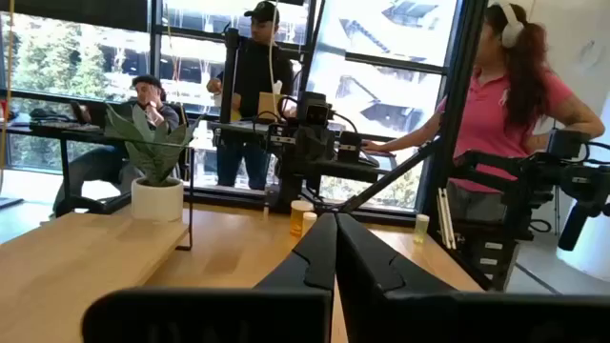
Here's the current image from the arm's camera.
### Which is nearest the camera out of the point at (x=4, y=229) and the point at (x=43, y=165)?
the point at (x=4, y=229)

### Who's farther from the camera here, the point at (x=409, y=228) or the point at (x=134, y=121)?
the point at (x=409, y=228)

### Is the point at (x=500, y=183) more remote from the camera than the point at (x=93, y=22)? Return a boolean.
false

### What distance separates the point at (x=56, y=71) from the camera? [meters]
2.65 m

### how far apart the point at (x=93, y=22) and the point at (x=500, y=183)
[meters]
3.22 m

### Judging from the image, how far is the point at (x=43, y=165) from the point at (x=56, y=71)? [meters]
0.85 m

